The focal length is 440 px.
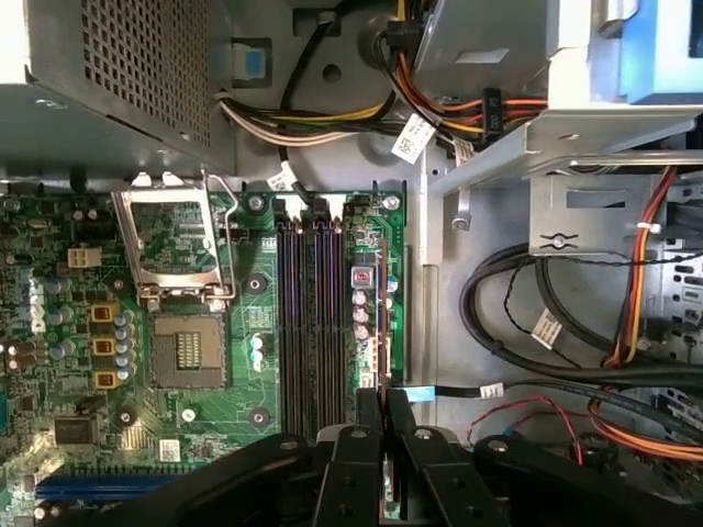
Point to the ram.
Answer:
[382,320]

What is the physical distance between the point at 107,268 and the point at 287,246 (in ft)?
0.330

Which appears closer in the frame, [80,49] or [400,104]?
[80,49]

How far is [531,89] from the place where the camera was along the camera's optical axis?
209 mm

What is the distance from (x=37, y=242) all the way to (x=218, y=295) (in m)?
0.104

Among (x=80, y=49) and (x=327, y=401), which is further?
(x=327, y=401)

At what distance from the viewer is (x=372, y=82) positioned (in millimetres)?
236

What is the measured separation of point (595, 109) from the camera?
86mm

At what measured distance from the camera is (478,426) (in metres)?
0.251

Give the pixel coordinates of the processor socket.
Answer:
(181, 258)

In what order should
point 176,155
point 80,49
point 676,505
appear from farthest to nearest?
1. point 176,155
2. point 80,49
3. point 676,505

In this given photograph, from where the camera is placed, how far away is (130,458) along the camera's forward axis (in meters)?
0.244

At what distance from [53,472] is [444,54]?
29.8 cm

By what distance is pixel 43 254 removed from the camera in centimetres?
23.5

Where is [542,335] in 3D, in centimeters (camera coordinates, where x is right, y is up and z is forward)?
(10.5, -3.7, 23.8)

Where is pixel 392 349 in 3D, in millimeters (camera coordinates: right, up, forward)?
(22, -45, 238)

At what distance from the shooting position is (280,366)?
234 mm

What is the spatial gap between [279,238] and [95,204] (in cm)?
10.2

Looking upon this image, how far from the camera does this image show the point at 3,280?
0.775ft
